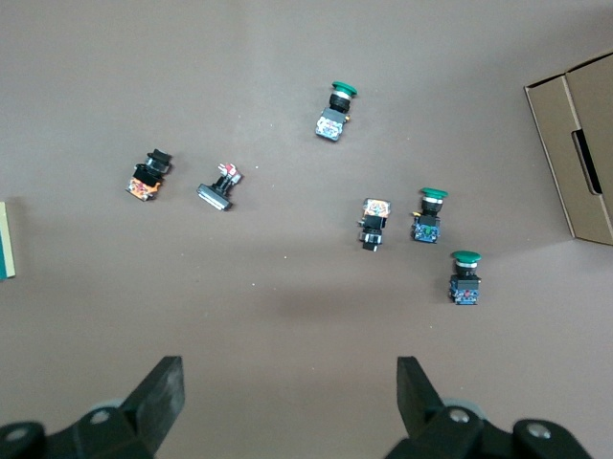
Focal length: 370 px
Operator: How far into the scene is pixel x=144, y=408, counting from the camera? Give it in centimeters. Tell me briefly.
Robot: Estimated at 11.9 centimetres.
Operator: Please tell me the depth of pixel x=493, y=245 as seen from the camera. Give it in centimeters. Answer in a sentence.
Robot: Pixel x=493, y=245 sits about 56.8 centimetres away.
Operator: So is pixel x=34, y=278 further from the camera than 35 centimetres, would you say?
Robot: yes
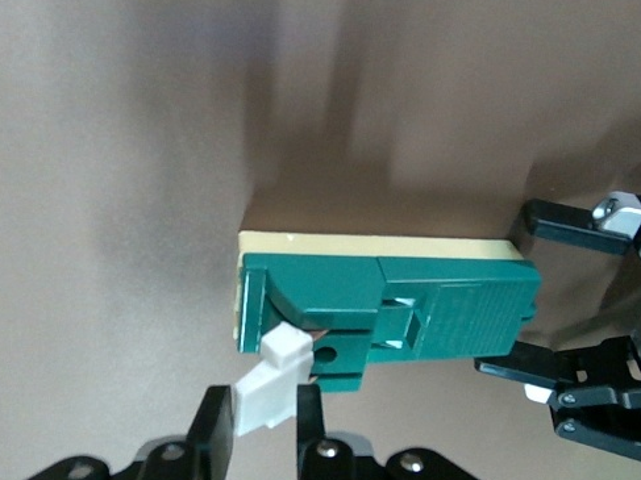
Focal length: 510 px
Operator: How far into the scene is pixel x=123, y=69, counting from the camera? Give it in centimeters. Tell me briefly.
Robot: Estimated at 16.3 centimetres.
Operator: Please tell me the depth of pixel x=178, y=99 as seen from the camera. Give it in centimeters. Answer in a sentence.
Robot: Pixel x=178, y=99 sits about 17.1 centimetres away.
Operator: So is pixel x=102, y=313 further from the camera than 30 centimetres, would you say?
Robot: no
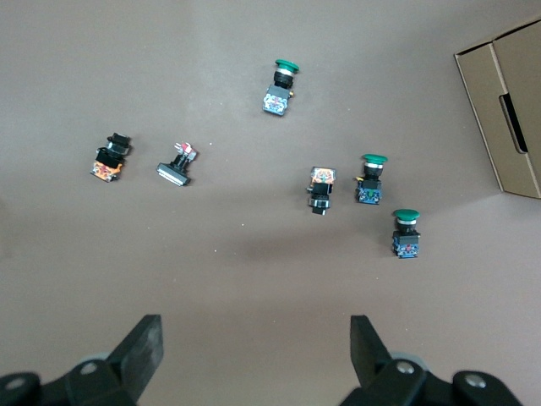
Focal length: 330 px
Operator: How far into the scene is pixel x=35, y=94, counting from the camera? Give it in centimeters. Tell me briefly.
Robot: Estimated at 52.2 centimetres.
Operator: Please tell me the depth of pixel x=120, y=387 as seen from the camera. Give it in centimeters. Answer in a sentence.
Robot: Pixel x=120, y=387 sits about 11.0 centimetres away.
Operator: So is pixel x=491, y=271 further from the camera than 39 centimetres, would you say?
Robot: yes
